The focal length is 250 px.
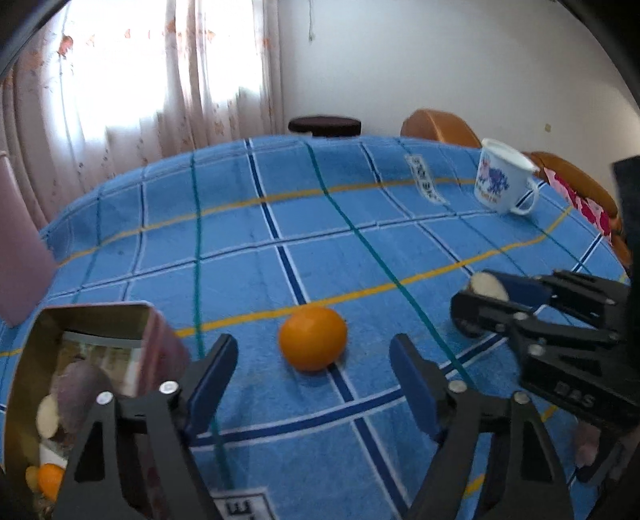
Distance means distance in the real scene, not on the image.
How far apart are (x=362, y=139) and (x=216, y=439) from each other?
0.377 m

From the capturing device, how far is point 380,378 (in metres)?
0.133

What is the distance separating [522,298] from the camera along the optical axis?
4.62 inches

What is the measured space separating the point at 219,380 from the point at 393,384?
0.321 feet

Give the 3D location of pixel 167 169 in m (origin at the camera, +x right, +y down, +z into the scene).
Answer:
(-0.193, -0.138, 0.261)

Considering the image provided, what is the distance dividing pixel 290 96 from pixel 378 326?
252.1 cm

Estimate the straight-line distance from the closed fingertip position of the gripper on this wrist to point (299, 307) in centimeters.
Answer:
4.4

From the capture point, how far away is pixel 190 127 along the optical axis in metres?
1.003

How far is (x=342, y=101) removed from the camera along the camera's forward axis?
74.69 inches

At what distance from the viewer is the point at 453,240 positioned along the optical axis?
0.230m

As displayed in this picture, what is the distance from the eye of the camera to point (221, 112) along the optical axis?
1269 mm

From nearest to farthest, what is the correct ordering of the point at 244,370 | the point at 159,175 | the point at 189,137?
the point at 244,370
the point at 159,175
the point at 189,137

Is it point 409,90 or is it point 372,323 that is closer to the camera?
point 372,323

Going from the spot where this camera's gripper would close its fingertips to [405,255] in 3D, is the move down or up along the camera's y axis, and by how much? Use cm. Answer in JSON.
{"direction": "up", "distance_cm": 5.1}

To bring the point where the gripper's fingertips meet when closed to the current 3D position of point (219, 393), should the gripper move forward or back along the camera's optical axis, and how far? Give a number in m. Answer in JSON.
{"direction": "back", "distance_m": 0.043}

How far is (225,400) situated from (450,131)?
1421 mm

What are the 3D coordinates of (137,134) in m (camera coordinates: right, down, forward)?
(-0.787, -0.627, 0.752)

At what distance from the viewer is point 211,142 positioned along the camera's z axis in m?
1.279

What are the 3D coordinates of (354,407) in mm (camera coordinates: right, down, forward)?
(23, 74, 120)

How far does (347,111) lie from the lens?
195.3cm

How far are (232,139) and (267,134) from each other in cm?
49.8

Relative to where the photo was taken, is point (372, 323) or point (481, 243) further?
point (481, 243)

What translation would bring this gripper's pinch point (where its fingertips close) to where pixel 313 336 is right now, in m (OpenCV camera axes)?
(0.000, -0.002, -0.005)

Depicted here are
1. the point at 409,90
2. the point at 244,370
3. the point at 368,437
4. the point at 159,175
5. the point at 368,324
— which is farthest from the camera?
the point at 409,90

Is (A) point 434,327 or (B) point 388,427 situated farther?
(A) point 434,327

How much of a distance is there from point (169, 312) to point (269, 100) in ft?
7.265

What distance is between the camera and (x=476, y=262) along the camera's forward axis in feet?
0.665
